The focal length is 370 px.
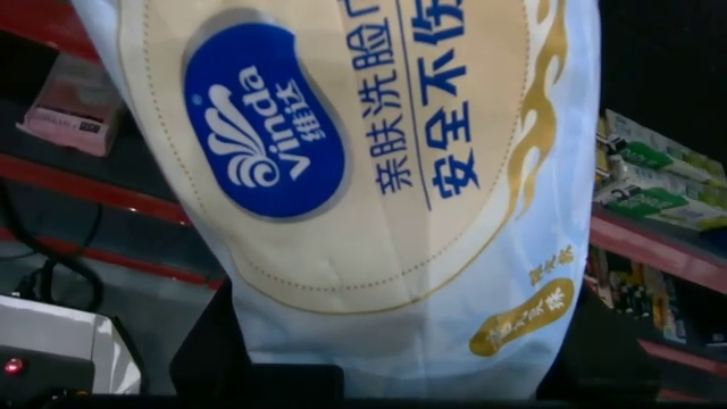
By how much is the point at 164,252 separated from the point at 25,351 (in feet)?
1.071

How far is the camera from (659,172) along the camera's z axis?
0.408m

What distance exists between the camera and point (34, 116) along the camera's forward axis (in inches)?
23.03

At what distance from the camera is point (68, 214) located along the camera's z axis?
90.4cm

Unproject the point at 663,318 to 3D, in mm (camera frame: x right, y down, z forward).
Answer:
(822, 309, 1007)

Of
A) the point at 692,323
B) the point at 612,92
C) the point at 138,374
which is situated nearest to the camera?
the point at 612,92

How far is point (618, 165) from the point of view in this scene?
38.2cm

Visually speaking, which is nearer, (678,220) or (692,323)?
(678,220)

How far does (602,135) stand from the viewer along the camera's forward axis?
40.3cm

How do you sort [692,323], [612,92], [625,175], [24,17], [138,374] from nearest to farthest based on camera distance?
[24,17] → [625,175] → [612,92] → [138,374] → [692,323]

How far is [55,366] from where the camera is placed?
745mm

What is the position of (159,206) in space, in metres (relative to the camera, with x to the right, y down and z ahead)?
(-0.371, 0.000, 0.664)

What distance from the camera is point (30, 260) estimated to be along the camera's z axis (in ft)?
2.985

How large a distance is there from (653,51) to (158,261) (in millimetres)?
1124

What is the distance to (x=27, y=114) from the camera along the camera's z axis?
58.1 centimetres

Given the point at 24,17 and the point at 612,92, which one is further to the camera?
the point at 612,92

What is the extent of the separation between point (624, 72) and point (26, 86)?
0.984 metres

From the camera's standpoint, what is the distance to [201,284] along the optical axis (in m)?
1.015

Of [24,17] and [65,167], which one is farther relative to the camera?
[65,167]

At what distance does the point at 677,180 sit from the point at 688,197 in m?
0.022

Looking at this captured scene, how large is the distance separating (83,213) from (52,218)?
2.52 inches

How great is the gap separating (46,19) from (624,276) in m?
1.237

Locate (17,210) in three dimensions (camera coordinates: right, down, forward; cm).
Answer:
(-83.2, 1.0, 87.4)
